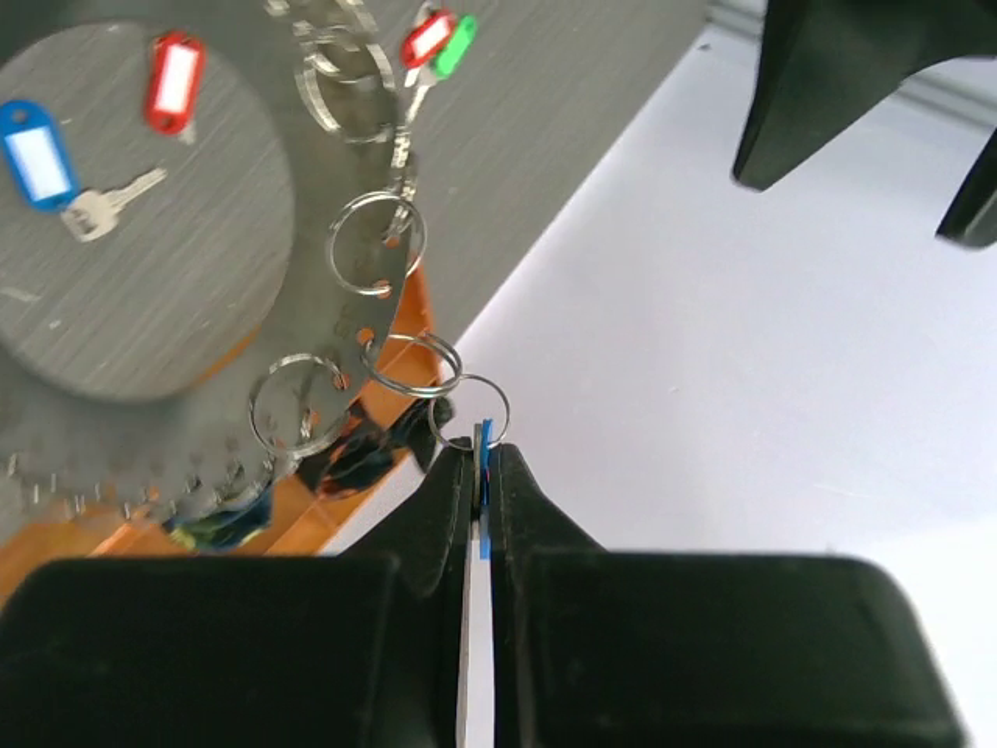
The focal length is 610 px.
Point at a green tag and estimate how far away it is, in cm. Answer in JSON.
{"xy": [447, 61], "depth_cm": 43.3}
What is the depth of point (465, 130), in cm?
50.6
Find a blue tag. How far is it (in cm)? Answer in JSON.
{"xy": [36, 155], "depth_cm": 25.9}
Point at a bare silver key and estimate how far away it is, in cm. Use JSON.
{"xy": [91, 214], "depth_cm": 29.4}
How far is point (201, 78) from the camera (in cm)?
30.2
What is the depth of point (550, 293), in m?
0.756
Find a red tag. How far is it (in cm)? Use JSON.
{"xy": [178, 55], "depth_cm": 28.2}
